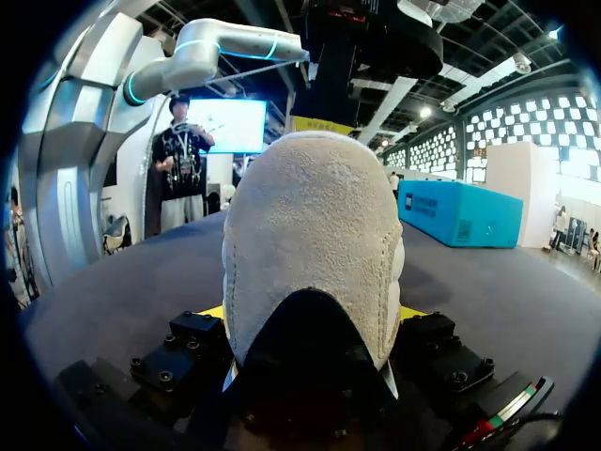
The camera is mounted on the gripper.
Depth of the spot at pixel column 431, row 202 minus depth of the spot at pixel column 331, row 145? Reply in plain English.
1.2 ft more distance.
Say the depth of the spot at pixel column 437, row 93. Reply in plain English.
It's roughly 12.7 ft from the lens.
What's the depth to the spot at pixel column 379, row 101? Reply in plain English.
Maybe 16.5 ft.
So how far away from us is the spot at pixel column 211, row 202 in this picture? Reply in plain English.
It's 10.2 ft away.
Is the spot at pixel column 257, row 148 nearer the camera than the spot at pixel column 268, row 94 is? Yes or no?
Yes
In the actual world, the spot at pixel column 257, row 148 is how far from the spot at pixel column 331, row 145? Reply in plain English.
7.1 ft
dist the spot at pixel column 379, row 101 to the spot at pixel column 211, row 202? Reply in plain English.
The distance is about 18.4 ft.
